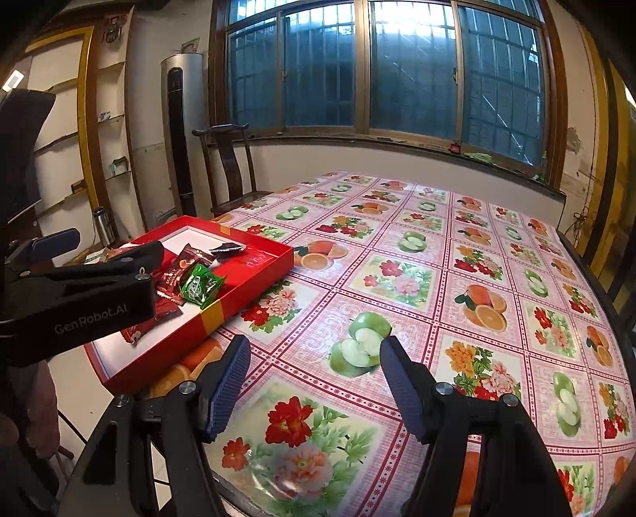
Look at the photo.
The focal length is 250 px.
the pink fruit-and-flower cloth @ <437, 278>/the box @ <239, 294> closer to camera	the box
the spot at pixel <269, 154> distance from lens	1.68 m
depth to the spot at pixel <435, 389>	0.07 m
the spot at pixel <409, 155> camera depth	1.24 m
the spot at pixel <420, 169> vs the spot at pixel <287, 77> farther	the spot at pixel <287, 77>
